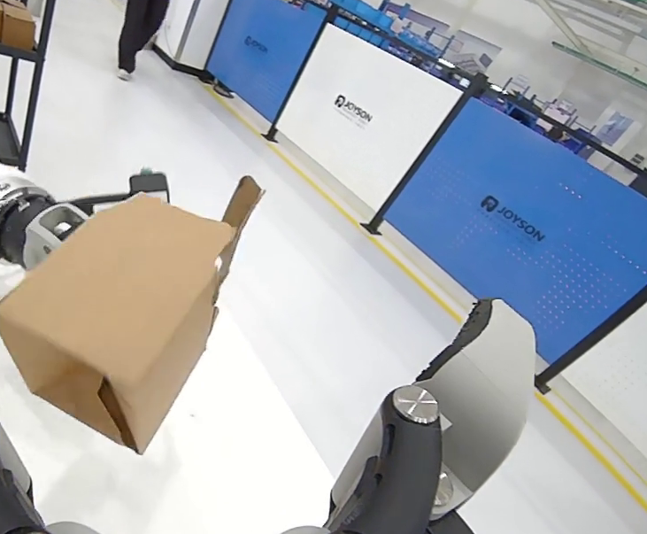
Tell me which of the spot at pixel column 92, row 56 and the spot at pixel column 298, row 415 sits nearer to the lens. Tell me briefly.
Pretty sure it's the spot at pixel column 298, row 415.

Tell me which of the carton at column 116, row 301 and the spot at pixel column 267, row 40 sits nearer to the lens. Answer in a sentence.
It looks like the carton at column 116, row 301 is nearer.

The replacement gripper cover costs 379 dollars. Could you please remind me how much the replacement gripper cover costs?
It costs 379 dollars.

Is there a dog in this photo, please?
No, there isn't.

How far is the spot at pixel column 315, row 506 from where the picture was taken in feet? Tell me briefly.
Roughly 1.5 ft.

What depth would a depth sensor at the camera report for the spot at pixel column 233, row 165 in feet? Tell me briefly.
9.2 ft.

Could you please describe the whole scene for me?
The view shows a bright indoor space with a pale floor, where robotic parts are visible near the edges and a brown cardboard box is on the left. Blue and white barrier panels run along a yellow floor line on the right. A person in dark trousers is partly visible at the top, near a dark shelf rack.

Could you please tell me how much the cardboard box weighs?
I'm sorry, but I can't tell its weight from a photo.

